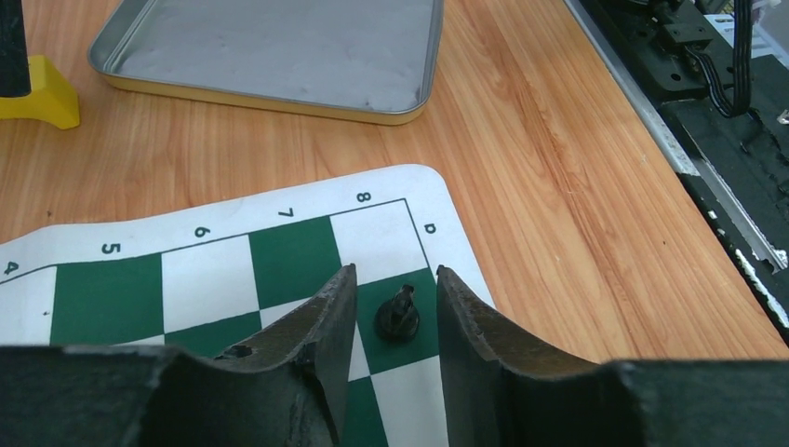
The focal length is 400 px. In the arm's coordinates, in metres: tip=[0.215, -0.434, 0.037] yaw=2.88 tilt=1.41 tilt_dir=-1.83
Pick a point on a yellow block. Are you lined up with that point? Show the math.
Yellow block: pixel (50, 104)
Where the gripper would land if it went straight down: (397, 292)
Gap right in the image ≈ -0.167 m
Gap up in the image ≈ 0.085 m
Image right, in the arm's axes = (cos(yaw), sin(yaw)) = (cos(2.88), sin(2.88)) = (-0.966, 0.259)
Image up, in the arm's axes = (-sin(yaw), cos(yaw)) = (-0.259, -0.966)
Move = gap right · image right + gap up · image up = -0.167 · (-0.966, 0.259) + 0.085 · (-0.259, -0.966) = (0.139, -0.125) m
Target = tip + move = (0.215, -0.434) + (0.139, -0.125) = (0.354, -0.559) m
Length of the move = √(0.139² + (-0.125)²) = 0.187 m
Lined up (within 0.02 m)? 0.187 ≥ 0.02, so no
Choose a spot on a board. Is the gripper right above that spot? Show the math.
Board: pixel (184, 278)
Where the gripper would land if it went straight down: (397, 292)
Gap right in the image ≈ -0.089 m
Gap up in the image ≈ 0.005 m
Image right, in the arm's axes = (cos(yaw), sin(yaw)) = (cos(2.88), sin(2.88)) = (-0.966, 0.259)
Image up, in the arm's axes = (-sin(yaw), cos(yaw)) = (-0.259, -0.966)
Move = gap right · image right + gap up · image up = -0.089 · (-0.966, 0.259) + 0.005 · (-0.259, -0.966) = (0.085, -0.028) m
Target = tip + move = (0.215, -0.434) + (0.085, -0.028) = (0.300, -0.462) m
Length of the move = √(0.085² + (-0.028)²) = 0.089 m
Lined up (within 0.02 m)? 0.089 ≥ 0.02, so no
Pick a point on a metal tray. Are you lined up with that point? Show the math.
Metal tray: pixel (324, 58)
Where the gripper would land if it went straight down: (397, 292)
Gap right in the image ≈ -0.044 m
Gap up in the image ≈ 0.142 m
Image right, in the arm's axes = (cos(yaw), sin(yaw)) = (cos(2.88), sin(2.88)) = (-0.966, 0.259)
Image up, in the arm's axes = (-sin(yaw), cos(yaw)) = (-0.259, -0.966)
Move = gap right · image right + gap up · image up = -0.044 · (-0.966, 0.259) + 0.142 · (-0.259, -0.966) = (0.006, -0.149) m
Target = tip + move = (0.215, -0.434) + (0.006, -0.149) = (0.221, -0.583) m
Length of the move = √(0.006² + (-0.149)²) = 0.149 m
Lined up (within 0.02 m)? 0.149 ≥ 0.02, so no
